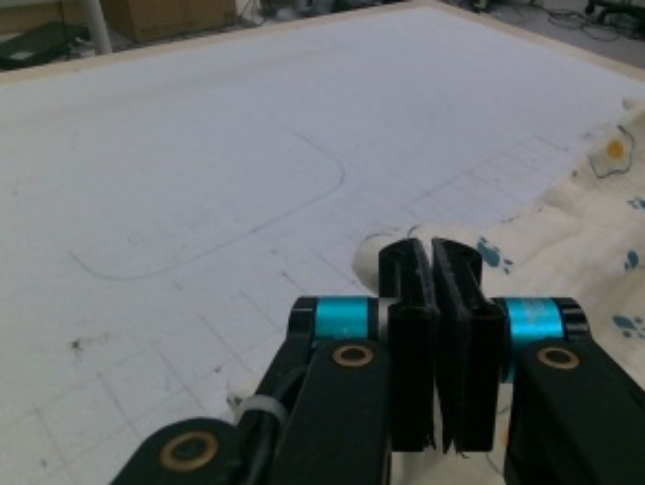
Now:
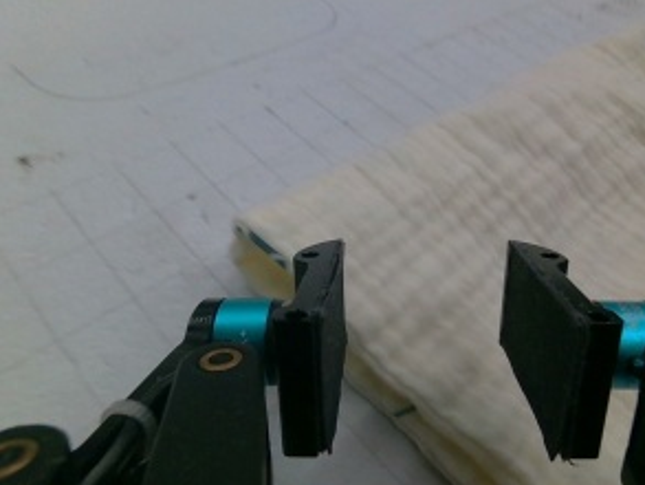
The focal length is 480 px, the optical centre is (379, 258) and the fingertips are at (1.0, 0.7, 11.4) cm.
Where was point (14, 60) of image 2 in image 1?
[71, 246]
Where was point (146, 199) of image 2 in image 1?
[177, 375]
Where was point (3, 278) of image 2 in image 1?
[54, 466]
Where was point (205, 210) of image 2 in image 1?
[229, 382]
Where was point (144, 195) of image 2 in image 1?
[176, 371]
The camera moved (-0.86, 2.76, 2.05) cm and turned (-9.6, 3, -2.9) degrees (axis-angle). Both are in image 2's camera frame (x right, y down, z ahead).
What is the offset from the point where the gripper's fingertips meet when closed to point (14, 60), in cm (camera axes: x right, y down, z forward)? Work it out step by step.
In image 1: (71, 246)
Lens distortion: small
Without the rotation = (71, 246) rotated by (9.6, -3, 2.9) degrees = (30, 145)
Parallax in y = 145 - 60 = 85 px
Pixels from centre = 145 - 258 = -113 px
Depth = (focal length · move down - pixels from centre · move ahead) / parallax = (480 · 2.76 - (-113) · 2.05) / 85 = (1324.8 - (-231.65)) / 85 = 1556.45 / 85 = 18.3 cm
Right of the camera ≈ -14.1 cm
Down from the camera ≈ -7.6 cm
Offset = (right, down, depth) - fingertips = (-14.1, -7.6, 18.3) - (1.0, 0.7, 11.4) = (-15.1, -8.3, 6.9) cm
Between the fingers? no
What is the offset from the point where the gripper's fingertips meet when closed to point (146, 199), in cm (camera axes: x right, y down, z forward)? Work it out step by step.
In image 1: (177, 375)
Lens distortion: small
Without the rotation = (177, 375) rotated by (9.6, -3, 2.9) degrees = (148, 283)
Parallax in y = 283 - 199 = 84 px
Pixels from centre = 283 - 258 = 25 px
Depth = (focal length · move down - pixels from centre · move ahead) / parallax = (480 · 2.76 - 25 · 2.05) / 84 = (1324.8 - 51.25) / 84 = 1273.55 / 84 = 15.2 cm
Right of the camera = (x - centre x) · depth / focal length = (146 - 379) · 15.2 / 480 = -7.4 cm
Down from the camera = (y - centre y) · depth / focal length = (199 - 258) · 15.2 / 480 = -1.9 cm
Offset = (right, down, depth) - fingertips = (-7.4, -1.9, 15.2) - (1.0, 0.7, 11.4) = (-8.4, -2.6, 3.8) cm
Between the fingers? no
